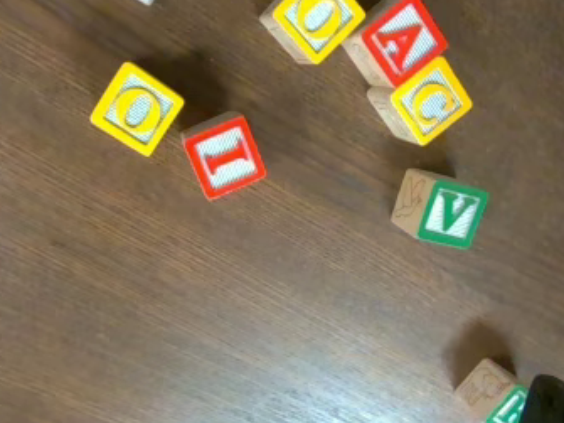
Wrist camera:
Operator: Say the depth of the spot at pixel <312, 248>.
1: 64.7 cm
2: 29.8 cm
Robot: 2
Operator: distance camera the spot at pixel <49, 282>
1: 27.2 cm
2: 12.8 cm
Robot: 1
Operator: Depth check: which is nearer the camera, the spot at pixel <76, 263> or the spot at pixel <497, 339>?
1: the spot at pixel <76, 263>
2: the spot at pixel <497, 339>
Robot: 1
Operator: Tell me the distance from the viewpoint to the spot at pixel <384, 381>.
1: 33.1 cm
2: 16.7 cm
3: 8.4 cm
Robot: 1
